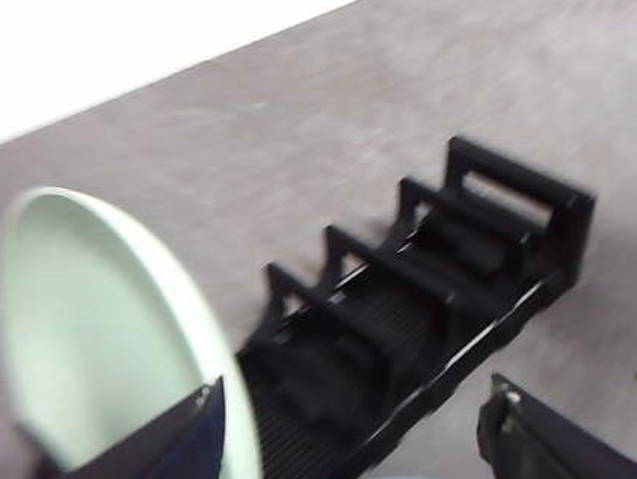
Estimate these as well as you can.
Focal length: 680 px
Operator: What's the range from the camera to the pale green plate at x=91, y=337, in cm? Round it. Spell it out.
Robot: Thirty-six centimetres
Operator: How much distance separates the camera from the spot at pixel x=319, y=404, in cm? Round it. Spell it out.
Robot: Forty-one centimetres
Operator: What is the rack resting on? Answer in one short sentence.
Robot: The rack is resting on a grey surface.
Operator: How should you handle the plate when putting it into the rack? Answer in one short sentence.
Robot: Grip it firmly but gently by its rim, keep it upright, and lower it slowly between the dividers.
Operator: distance camera the long black plate rack at x=467, y=260
(in cm) Round it. Spell it out.
Robot: Forty-seven centimetres
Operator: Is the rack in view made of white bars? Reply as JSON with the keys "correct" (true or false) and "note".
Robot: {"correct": false, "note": "The rack is black, not white."}
